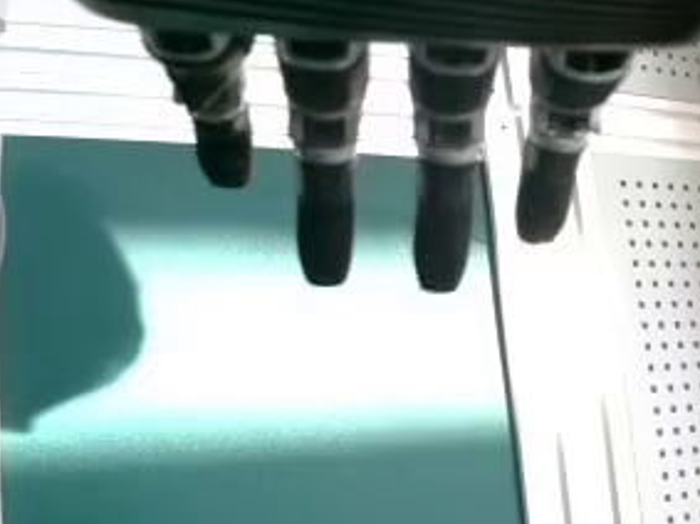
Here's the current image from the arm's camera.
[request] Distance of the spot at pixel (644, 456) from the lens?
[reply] roughly 72.9 cm
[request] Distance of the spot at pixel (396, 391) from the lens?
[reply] roughly 66.2 cm
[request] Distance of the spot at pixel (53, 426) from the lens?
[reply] roughly 55.8 cm
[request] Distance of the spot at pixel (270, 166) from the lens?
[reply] roughly 65.4 cm
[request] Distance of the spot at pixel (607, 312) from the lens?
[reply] roughly 73.8 cm
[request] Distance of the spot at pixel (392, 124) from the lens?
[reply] roughly 69.8 cm
